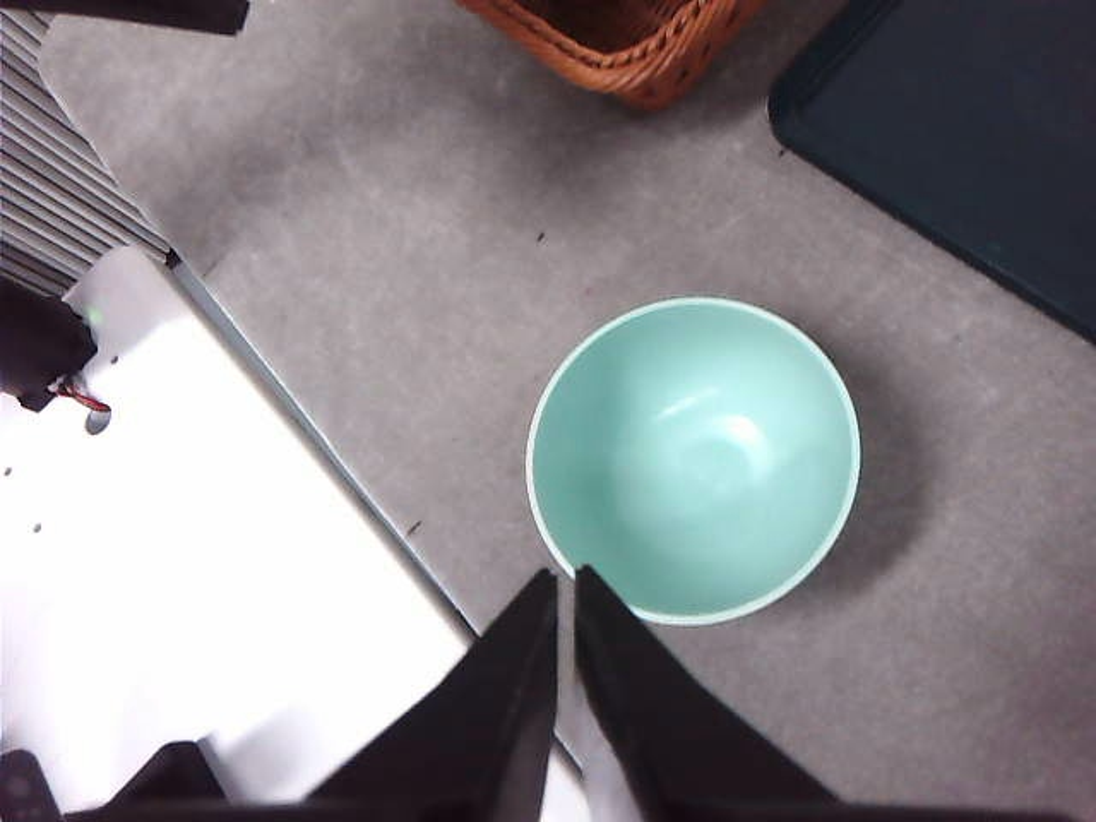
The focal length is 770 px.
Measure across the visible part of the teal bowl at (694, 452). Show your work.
Physical span ≈ 12.0 cm
Opposite edges: (555, 374), (833, 540)
Apparent span = √((833 − 555)² + (540 − 374)²) = 324 px
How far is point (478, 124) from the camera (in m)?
0.432
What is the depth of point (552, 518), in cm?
29.8
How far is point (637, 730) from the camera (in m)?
0.076
